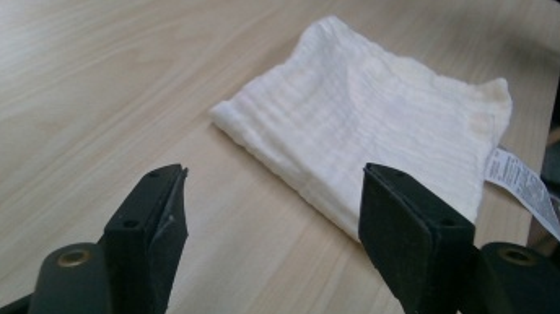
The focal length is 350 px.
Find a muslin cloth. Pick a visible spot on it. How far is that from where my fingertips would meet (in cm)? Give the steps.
Where the fingertips would meet: pixel (269, 191), depth ≈ 11.4 cm
Muslin cloth: pixel (350, 106), depth ≈ 21.2 cm
Forward = object depth - fingertip depth = 21.2 - 11.4 = 9.8 cm
Right of the fingertips ≈ 5.7 cm
Down from the fingertips ≈ -4.4 cm
Distance = √(forward² + right² + down²) = √(9.8² + 5.7² + (-4.4)²) = 12.2 cm
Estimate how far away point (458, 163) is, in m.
0.20
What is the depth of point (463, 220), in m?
0.07
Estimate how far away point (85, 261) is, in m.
0.07
